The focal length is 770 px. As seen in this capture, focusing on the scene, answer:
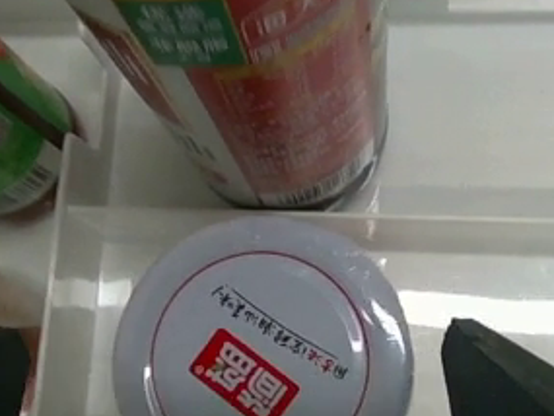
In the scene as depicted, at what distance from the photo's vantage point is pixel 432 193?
25.2cm

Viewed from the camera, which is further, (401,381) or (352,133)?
(352,133)

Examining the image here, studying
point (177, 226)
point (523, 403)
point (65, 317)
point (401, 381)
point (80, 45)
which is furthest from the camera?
point (80, 45)

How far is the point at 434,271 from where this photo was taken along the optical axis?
0.248m

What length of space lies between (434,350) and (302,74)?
12.7cm

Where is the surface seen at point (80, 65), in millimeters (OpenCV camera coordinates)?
(-72, -52, 282)

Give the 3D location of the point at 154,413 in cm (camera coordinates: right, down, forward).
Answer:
(-2.5, 4.1, 15.2)

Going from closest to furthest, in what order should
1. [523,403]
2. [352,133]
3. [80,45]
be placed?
[523,403]
[352,133]
[80,45]

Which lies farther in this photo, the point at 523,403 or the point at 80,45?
the point at 80,45

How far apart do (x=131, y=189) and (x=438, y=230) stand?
0.106 meters

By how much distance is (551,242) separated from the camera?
9.59 inches

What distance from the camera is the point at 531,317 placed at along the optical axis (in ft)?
0.786

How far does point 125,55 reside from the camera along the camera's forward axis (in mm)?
138

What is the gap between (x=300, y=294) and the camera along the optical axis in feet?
0.502

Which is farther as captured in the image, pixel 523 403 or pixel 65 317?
pixel 65 317

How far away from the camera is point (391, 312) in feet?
0.497

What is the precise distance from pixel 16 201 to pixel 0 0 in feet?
0.246

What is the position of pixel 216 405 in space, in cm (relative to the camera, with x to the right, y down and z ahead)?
(-1.2, 3.9, 15.0)

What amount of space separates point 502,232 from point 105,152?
0.136 metres

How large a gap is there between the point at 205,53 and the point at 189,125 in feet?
0.130

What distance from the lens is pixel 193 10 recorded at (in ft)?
0.378

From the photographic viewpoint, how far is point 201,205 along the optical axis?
26.3 cm

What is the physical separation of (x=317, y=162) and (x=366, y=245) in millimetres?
66
